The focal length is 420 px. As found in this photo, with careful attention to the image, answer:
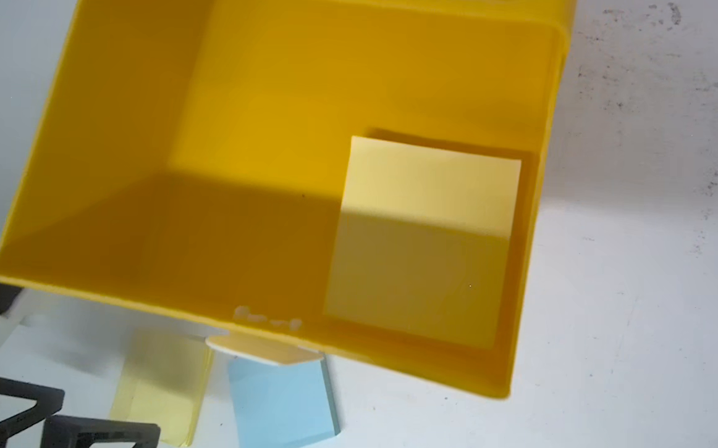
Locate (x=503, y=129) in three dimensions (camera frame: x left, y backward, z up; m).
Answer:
(-0.065, -0.179, 0.039)

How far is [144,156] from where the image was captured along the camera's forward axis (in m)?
0.220

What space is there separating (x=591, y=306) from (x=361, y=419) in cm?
19.5

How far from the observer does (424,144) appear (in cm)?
19.0

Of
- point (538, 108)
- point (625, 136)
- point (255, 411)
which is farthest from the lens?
point (255, 411)

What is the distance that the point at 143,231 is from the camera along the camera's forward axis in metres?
0.225

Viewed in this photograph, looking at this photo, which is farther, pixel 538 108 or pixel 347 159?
pixel 347 159

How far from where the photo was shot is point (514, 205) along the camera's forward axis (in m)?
0.167

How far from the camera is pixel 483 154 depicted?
179mm

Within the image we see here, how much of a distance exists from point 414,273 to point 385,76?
9.0 centimetres

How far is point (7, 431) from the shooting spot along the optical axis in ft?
0.851

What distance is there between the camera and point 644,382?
26.1 cm

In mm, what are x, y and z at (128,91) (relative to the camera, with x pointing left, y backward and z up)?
(96, -210, 53)

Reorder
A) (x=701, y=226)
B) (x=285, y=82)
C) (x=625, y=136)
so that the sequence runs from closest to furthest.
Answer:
(x=285, y=82) → (x=701, y=226) → (x=625, y=136)

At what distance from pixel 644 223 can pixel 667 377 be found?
10.9 centimetres

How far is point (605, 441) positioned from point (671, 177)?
0.197 m

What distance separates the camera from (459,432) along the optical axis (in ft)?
0.972

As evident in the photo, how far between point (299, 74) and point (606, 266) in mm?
248

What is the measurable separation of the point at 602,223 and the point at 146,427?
358 millimetres

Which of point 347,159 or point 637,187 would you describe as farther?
point 637,187

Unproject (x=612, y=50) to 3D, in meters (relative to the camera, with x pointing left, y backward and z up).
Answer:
(-0.217, -0.326, 0.140)

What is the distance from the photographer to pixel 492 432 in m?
0.288

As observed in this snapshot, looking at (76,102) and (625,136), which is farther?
(625,136)
